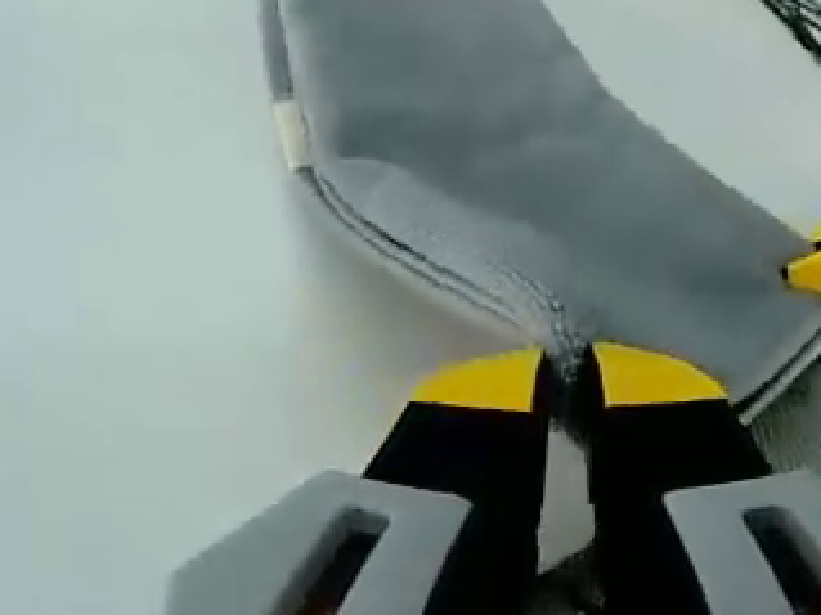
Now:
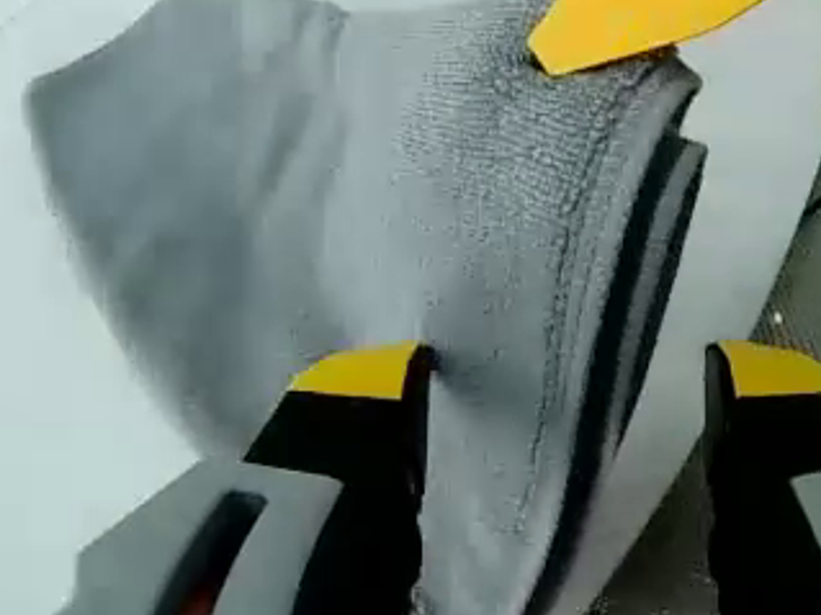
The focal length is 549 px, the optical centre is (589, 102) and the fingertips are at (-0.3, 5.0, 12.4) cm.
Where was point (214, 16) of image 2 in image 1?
out of view
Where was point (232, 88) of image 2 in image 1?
[488, 47]
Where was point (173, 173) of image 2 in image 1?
[419, 71]
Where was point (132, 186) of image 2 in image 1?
[373, 51]
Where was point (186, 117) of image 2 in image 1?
[442, 38]
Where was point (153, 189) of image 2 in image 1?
[394, 68]
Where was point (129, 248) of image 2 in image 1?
[358, 97]
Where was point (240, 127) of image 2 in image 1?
[488, 81]
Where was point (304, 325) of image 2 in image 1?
[504, 266]
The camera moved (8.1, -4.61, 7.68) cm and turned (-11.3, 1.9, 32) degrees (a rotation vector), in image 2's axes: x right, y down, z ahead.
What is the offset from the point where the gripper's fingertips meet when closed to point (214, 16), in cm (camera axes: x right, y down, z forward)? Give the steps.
In image 1: out of view, so can't triangulate
Depth by eye ≈ 25.3 cm
Right of the camera ≈ -21.0 cm
Down from the camera ≈ -4.8 cm
From the fingertips = (right, down, depth) - fingertips = (-21.0, -4.8, 25.3) - (-0.3, 5.0, 12.4) = (-20.7, -9.8, 12.9) cm
If I closed now, would that point be between the fingertips? no
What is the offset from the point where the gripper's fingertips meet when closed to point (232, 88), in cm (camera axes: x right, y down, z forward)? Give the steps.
In image 1: (488, 47)
Lens distortion: too large to triangulate
Depth by eye ≈ 22.6 cm
Right of the camera ≈ -17.3 cm
Down from the camera ≈ -0.7 cm
From the fingertips = (right, down, depth) - fingertips = (-17.3, -0.7, 22.6) - (-0.3, 5.0, 12.4) = (-17.0, -5.7, 10.2) cm
If I closed now, would that point be between the fingertips? no
